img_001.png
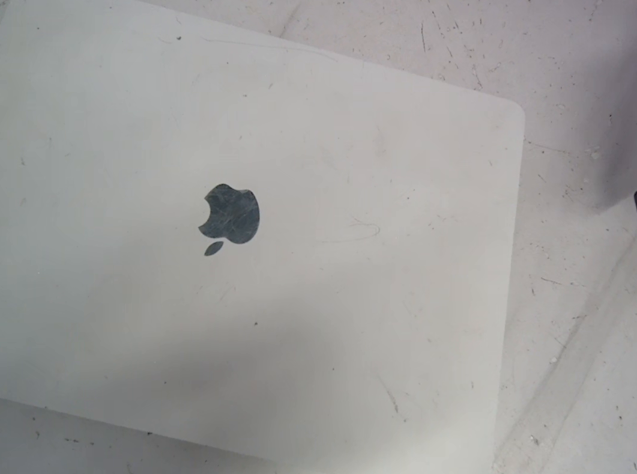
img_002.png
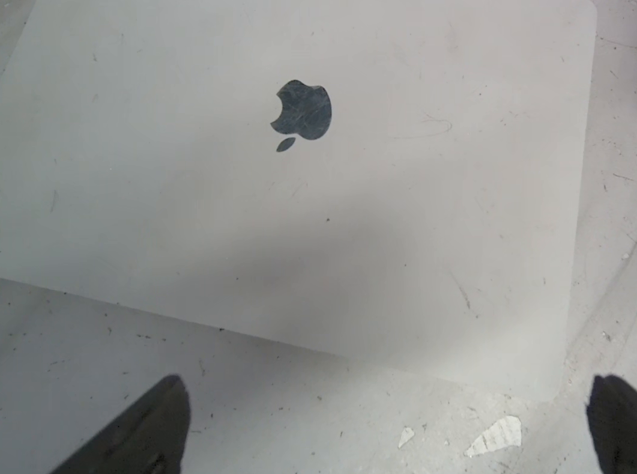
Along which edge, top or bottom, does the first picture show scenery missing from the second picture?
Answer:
top
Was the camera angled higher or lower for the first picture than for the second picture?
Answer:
higher
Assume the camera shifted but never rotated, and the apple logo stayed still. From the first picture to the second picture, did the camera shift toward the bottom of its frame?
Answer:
yes
